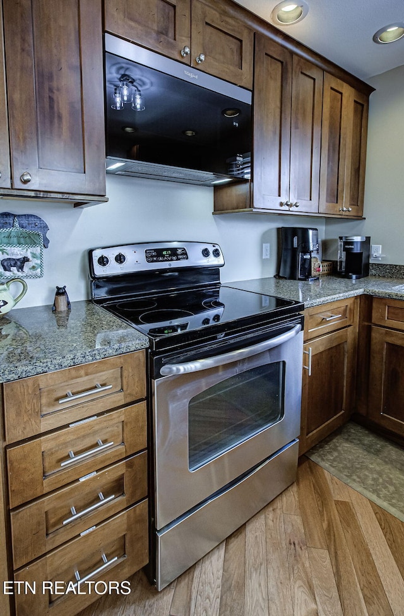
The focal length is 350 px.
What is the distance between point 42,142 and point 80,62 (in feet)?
1.06

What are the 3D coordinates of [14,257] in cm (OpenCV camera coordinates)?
(-78, -21, 145)

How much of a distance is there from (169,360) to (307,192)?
59.6 inches

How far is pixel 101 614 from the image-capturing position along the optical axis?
1.19 metres

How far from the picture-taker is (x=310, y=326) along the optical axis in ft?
5.89

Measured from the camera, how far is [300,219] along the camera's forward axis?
262 cm

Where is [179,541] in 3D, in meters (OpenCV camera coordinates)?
(-0.08, 0.86, 1.29)

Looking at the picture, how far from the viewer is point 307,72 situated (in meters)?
2.01

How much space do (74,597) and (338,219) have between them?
2705 millimetres

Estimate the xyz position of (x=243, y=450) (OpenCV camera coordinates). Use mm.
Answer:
(172, 595, 1463)

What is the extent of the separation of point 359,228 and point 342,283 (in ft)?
2.22

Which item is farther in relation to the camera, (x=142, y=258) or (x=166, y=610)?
(x=142, y=258)

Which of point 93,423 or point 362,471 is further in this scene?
point 362,471

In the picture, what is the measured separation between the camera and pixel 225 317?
139cm

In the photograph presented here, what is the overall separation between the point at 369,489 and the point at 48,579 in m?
1.47

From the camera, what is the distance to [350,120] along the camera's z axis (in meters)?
2.34

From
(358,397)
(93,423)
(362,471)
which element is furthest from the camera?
(358,397)

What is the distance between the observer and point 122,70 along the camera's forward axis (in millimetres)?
1336

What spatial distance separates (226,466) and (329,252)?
2.03m

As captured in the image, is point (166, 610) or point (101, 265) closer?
point (166, 610)

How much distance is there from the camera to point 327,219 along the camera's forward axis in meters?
2.81

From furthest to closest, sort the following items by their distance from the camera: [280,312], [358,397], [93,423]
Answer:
[358,397]
[280,312]
[93,423]

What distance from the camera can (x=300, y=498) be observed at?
1.70 metres
